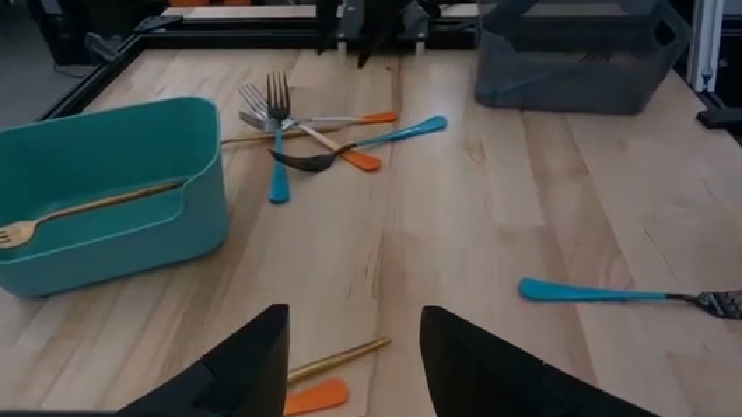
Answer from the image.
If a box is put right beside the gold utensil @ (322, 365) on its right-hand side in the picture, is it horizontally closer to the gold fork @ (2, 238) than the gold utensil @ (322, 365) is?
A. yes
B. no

B

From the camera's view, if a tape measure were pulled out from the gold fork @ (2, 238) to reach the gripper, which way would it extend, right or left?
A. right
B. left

A

